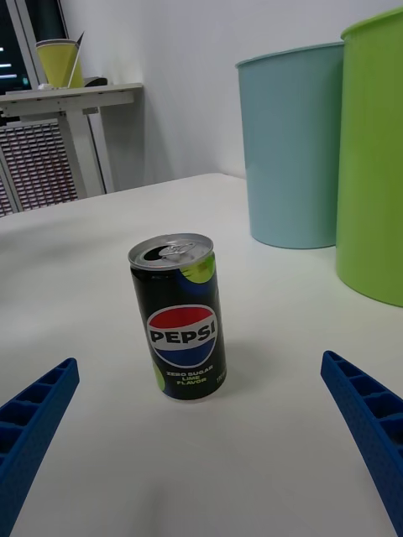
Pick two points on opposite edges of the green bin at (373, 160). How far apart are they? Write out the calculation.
True size ≈ 21.8 cm
Edge pixels: (369, 18), (369, 297)
Size in pixels = 297 − 18 = 279 px
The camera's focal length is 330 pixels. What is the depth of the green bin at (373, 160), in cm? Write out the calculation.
Depth = focal length × true size ÷ size in pixels = 330 × 21.8 ÷ 279 = 25.8 cm
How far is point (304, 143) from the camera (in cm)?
36.1
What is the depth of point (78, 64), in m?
1.62
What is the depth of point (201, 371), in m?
0.21
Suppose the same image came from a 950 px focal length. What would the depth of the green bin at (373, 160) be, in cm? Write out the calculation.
Depth = focal length × true size ÷ size in pixels = 950 × 21.8 ÷ 279 = 74.2 cm
